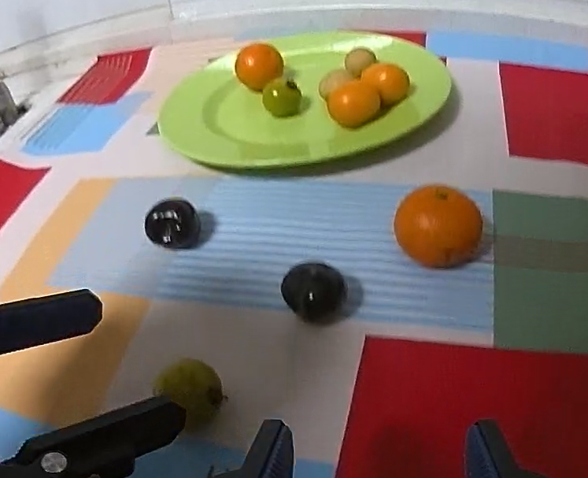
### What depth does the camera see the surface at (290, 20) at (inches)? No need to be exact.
Approx. 18 inches.

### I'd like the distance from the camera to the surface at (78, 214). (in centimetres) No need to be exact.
Approx. 32 centimetres.

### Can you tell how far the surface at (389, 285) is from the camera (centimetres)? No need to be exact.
Approx. 22 centimetres.

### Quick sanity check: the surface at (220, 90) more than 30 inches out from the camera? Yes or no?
No.

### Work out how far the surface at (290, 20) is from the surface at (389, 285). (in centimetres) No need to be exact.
Approx. 33 centimetres.

